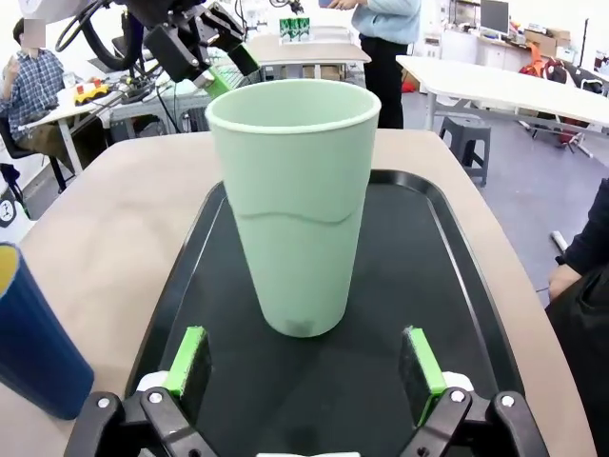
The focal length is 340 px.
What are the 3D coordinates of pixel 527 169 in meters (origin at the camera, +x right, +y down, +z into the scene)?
(1.787, -0.537, 2.336)

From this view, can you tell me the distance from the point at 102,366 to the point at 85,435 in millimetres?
194

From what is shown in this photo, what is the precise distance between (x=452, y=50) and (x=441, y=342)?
346.9 cm

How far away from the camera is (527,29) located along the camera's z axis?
282.0 centimetres

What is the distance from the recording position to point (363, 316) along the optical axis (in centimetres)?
25.5

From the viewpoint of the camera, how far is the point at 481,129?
6.155ft

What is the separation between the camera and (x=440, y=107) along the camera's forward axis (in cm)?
107.0

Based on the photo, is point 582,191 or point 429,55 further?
point 429,55

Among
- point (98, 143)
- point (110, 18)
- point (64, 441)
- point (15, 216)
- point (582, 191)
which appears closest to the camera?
point (64, 441)

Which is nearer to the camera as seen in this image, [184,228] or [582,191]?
[184,228]

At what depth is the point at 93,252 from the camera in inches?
13.01

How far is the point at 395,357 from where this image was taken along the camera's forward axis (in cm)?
22.5

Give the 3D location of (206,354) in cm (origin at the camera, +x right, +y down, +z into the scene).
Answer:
(-3.9, 4.6, 12.6)

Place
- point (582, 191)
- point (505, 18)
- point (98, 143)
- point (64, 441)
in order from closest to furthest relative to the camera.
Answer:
1. point (64, 441)
2. point (98, 143)
3. point (582, 191)
4. point (505, 18)

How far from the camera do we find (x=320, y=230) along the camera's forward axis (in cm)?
17.4

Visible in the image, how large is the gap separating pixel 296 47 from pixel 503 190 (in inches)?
64.17

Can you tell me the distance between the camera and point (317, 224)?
0.559 feet

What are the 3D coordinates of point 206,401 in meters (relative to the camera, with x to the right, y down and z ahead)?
(-0.066, 0.108, 0.202)

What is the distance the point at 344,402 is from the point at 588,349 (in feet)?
0.75

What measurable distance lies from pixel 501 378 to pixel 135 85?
6.221 ft

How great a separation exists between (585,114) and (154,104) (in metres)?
1.67

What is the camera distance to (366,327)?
0.25m

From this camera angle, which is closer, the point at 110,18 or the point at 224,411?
the point at 224,411
